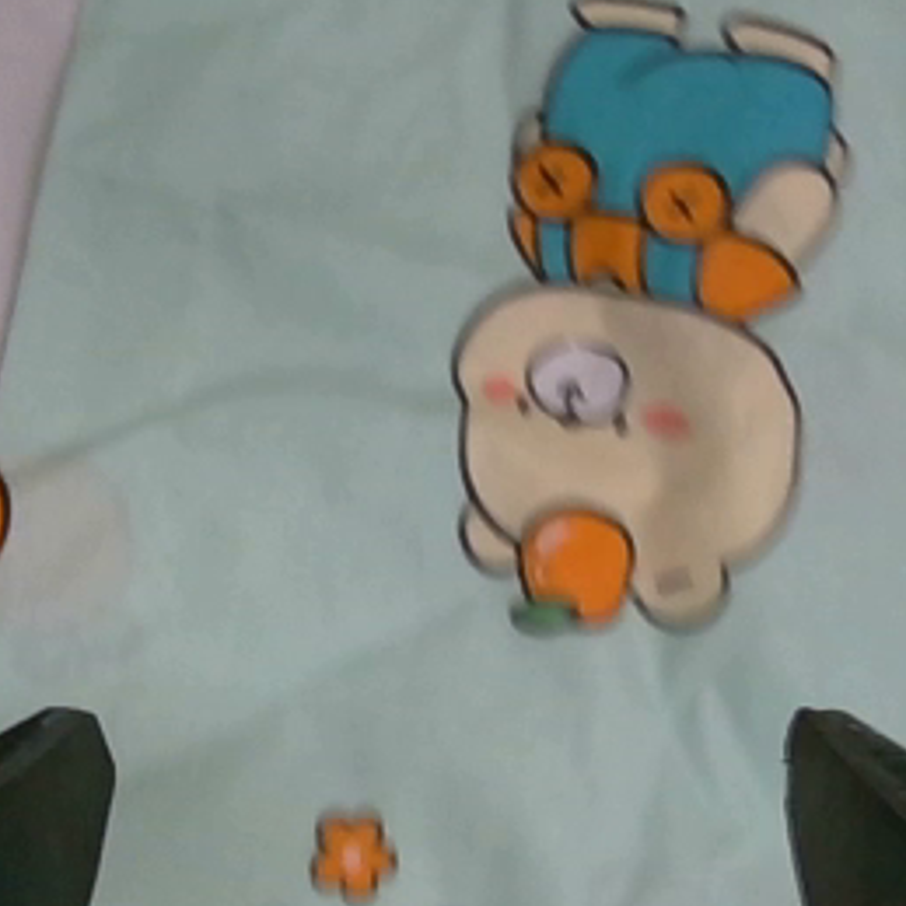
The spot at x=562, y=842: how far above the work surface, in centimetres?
0.0
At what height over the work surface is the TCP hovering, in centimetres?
10.7
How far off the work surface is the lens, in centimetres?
25.0
